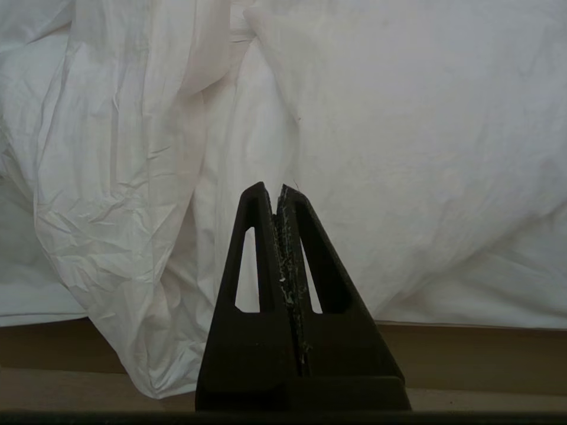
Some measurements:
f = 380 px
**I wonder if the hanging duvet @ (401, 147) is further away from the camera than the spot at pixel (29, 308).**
No.

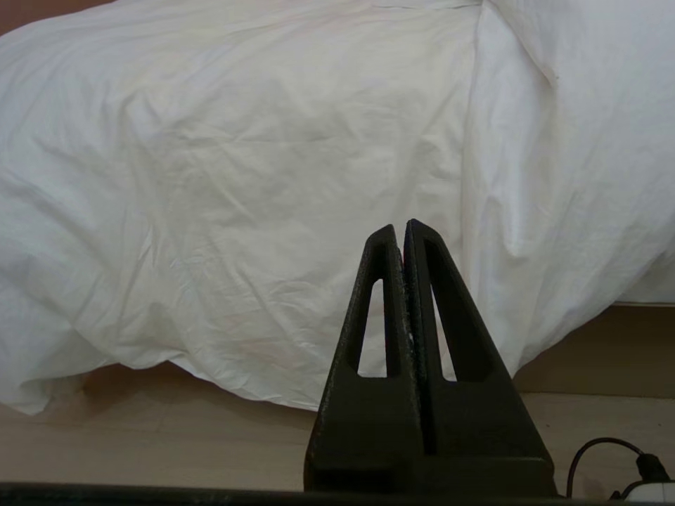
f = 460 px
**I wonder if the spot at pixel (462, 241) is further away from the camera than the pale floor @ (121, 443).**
No.

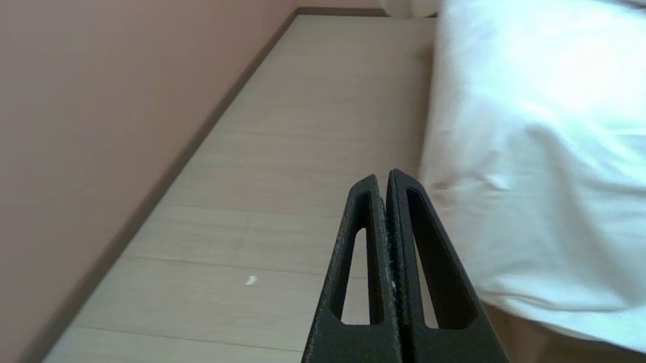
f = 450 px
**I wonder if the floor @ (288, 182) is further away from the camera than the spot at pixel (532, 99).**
Yes.

